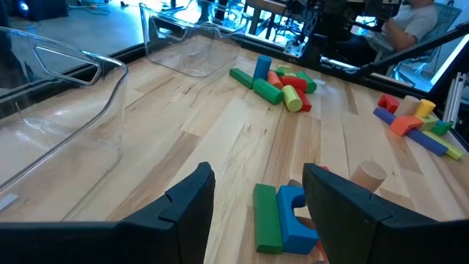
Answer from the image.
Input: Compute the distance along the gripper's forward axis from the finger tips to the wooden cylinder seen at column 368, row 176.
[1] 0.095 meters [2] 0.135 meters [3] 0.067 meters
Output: 2
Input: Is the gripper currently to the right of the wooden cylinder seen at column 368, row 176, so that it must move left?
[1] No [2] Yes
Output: 1
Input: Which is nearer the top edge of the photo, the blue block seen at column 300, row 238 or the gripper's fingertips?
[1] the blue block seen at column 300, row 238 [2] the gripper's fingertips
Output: 2
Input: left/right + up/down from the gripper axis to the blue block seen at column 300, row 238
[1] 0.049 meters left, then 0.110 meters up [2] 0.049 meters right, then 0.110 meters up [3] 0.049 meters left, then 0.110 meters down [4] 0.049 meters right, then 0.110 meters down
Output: 4
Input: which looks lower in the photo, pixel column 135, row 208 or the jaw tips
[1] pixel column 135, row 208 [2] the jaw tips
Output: 1
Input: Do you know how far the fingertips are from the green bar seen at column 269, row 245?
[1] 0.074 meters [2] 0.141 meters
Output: 2
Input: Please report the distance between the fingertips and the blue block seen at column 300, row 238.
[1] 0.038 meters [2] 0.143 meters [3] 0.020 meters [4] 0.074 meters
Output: 2
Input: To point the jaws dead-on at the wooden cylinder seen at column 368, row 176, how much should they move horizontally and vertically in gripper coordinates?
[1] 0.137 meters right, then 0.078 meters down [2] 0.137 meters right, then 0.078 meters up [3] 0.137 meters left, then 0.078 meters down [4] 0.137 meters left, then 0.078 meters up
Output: 1
